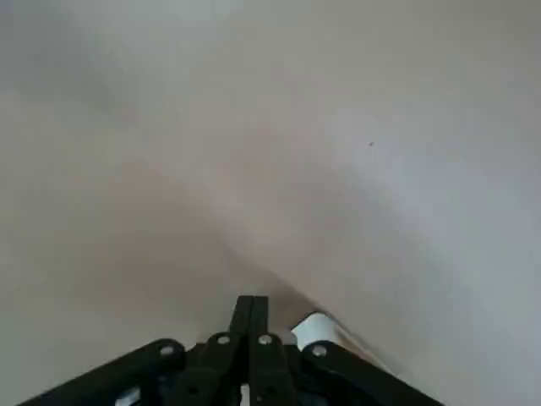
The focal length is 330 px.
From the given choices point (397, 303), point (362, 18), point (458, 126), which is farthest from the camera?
point (397, 303)

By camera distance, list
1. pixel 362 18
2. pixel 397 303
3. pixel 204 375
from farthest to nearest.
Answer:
pixel 397 303 > pixel 362 18 > pixel 204 375

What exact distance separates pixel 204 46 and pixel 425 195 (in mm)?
286

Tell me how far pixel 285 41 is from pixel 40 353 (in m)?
0.484

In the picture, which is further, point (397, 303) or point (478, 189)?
point (397, 303)

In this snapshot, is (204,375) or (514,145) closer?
(204,375)

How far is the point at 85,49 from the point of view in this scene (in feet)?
0.978

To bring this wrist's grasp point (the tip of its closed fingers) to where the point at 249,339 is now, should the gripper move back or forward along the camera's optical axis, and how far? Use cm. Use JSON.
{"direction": "back", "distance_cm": 3.9}

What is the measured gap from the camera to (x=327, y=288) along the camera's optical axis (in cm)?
41.7

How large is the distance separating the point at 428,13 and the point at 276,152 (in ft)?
0.636

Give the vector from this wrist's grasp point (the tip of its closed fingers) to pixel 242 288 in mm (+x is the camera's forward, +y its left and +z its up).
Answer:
(252, 29, -50)

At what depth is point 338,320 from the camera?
43.8 cm

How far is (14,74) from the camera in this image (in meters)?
0.302

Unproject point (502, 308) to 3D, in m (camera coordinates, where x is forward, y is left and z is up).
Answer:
(0.448, -0.318, -0.139)

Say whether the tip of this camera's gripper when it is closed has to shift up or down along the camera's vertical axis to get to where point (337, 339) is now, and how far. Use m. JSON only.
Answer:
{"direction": "down", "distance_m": 0.109}

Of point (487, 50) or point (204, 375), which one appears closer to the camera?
point (204, 375)

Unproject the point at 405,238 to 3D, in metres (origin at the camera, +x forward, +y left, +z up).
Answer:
(0.396, -0.162, -0.037)

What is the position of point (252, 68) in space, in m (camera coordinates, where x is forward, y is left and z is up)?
(0.314, 0.019, 0.134)

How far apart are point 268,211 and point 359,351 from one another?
0.759 ft

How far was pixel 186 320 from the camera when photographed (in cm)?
42.2

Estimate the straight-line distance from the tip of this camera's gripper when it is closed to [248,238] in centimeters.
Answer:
22.7

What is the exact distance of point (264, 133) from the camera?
0.338 metres

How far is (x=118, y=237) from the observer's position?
371 mm

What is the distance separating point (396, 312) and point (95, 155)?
1.355ft

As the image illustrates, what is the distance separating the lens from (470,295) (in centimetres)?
43.6

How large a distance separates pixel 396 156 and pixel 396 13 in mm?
139

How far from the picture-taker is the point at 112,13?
0.289m
